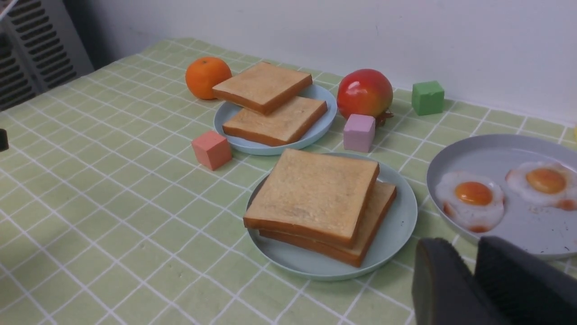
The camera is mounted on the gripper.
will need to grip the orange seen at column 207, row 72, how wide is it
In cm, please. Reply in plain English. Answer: A grasp on the orange seen at column 207, row 72 requires a jaw opening of about 7.4cm.
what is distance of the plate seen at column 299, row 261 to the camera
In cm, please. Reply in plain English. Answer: In this image, the depth of the plate seen at column 299, row 261 is roughly 41.6cm.
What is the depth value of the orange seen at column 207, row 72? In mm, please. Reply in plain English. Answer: Along the camera's viewing axis, the orange seen at column 207, row 72 is 671mm out.
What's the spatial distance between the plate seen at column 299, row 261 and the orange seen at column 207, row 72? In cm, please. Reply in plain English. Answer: In the real scene, the plate seen at column 299, row 261 and the orange seen at column 207, row 72 are separated by 38.9cm, point to point.
